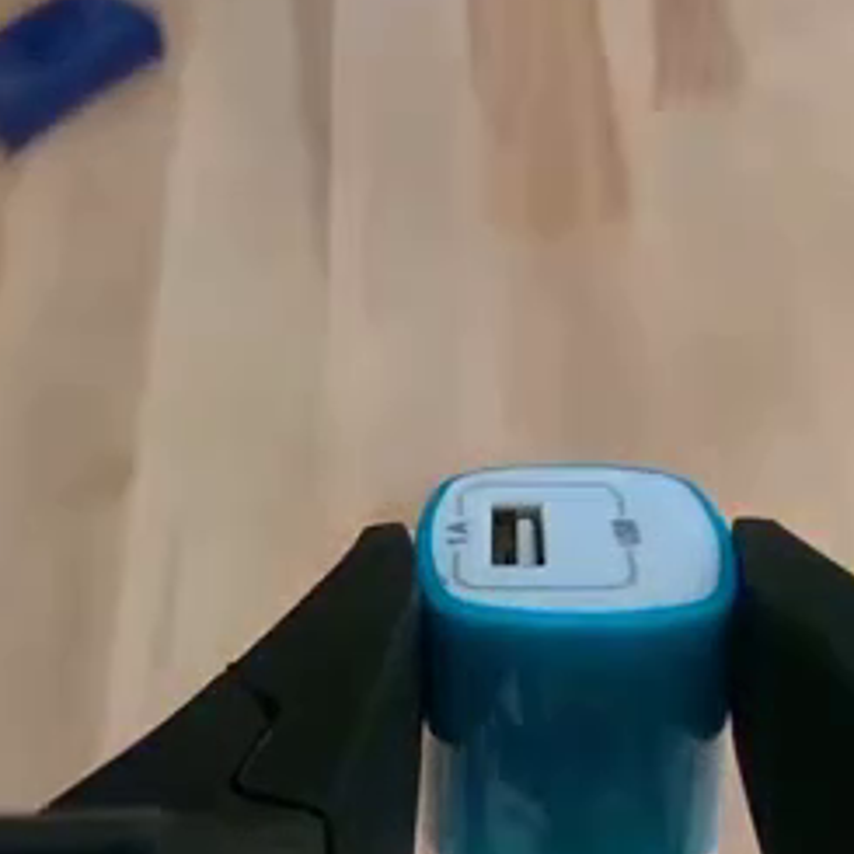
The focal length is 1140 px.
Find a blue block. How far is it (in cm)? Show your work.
Location: (81, 40)
Endpoints: (22, 13), (79, 105)
Size in the image = sqrt((79 - 22)**2 + (105 - 13)**2) = 108 px
Physical size ~ 3.4 cm
Distance from the camera = focal length * physical size / size in the image = 1140 * 3.4 / 108 = 35.9 cm
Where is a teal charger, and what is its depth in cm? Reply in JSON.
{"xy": [576, 555], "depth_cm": 10.2}
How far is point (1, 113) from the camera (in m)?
0.330
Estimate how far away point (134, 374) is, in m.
0.291
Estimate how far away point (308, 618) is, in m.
0.084
